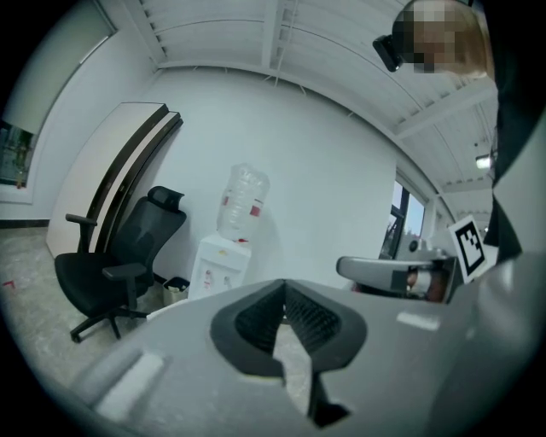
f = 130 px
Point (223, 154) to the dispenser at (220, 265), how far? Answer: roughly 98.4 centimetres
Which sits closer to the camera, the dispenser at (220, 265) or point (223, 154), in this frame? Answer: the dispenser at (220, 265)
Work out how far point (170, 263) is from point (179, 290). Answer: roughly 28.7 centimetres
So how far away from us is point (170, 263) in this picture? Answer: roughly 100.0 centimetres
